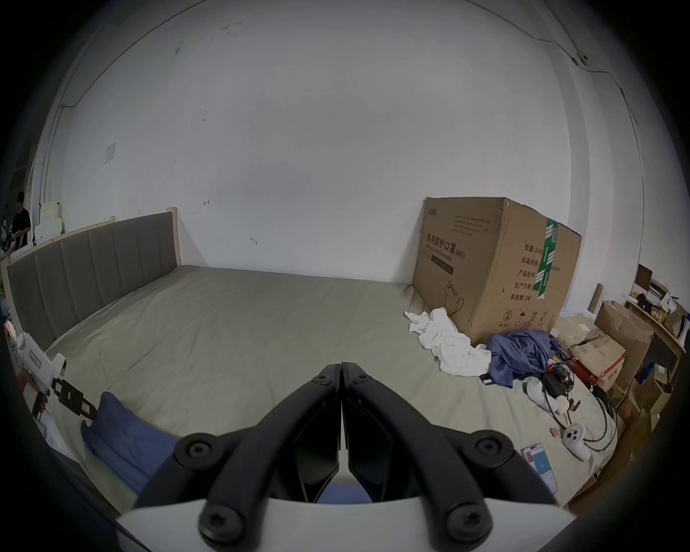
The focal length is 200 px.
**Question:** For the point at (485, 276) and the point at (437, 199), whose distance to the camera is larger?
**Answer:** The point at (437, 199) is the farther one.

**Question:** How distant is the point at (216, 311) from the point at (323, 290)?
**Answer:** 48.2 cm or so.

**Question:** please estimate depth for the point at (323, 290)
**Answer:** I'd say 94.4 cm.

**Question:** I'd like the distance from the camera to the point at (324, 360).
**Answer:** Roughly 50.7 cm from the viewpoint.

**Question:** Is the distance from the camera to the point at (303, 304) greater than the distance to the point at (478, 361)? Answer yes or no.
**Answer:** Yes

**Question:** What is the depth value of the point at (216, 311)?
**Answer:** 64.9 cm.

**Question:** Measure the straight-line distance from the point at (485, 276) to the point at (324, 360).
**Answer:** Just about 51.7 cm.

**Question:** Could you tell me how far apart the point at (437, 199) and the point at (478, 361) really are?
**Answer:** About 72.3 cm apart.

